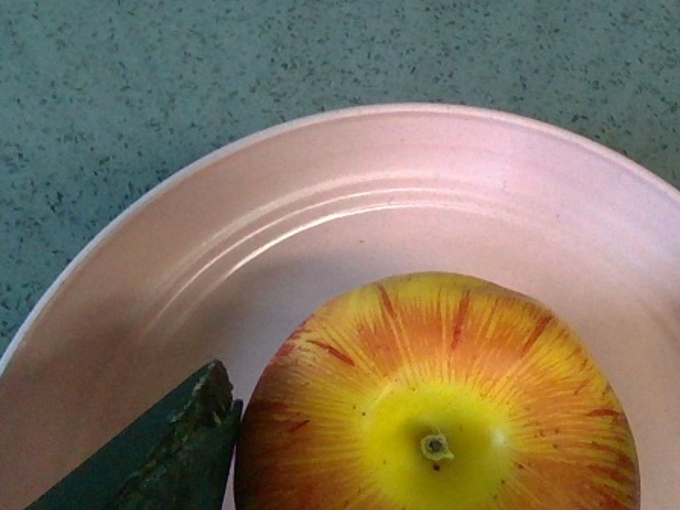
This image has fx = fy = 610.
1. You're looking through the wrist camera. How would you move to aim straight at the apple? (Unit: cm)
left: 0.6, down: 0.3
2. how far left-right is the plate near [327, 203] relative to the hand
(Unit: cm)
left: 3.6
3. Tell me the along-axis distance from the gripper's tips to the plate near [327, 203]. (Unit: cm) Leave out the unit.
8.1
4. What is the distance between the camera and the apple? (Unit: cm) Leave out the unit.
9.1
